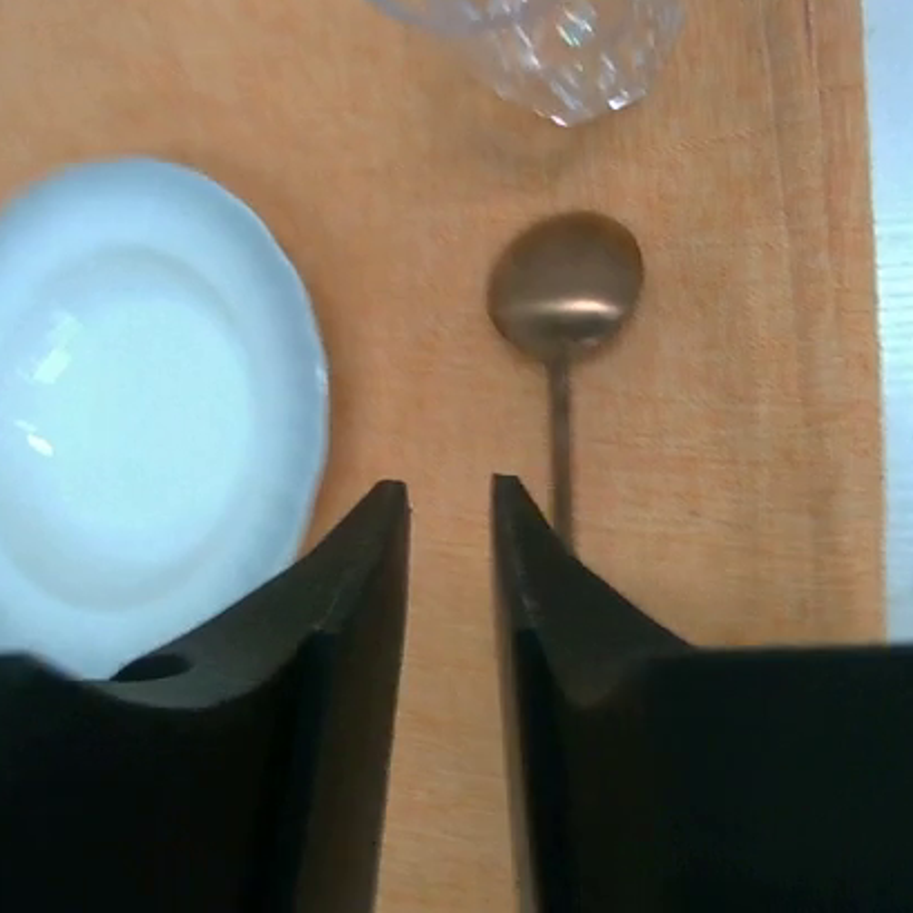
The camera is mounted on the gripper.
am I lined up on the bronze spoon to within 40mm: No.
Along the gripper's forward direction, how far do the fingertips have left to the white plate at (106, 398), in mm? ~125mm.
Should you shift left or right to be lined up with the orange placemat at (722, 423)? Right.
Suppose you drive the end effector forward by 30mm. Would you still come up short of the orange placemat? Yes.
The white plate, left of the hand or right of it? Left.
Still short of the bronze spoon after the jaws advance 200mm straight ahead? No.
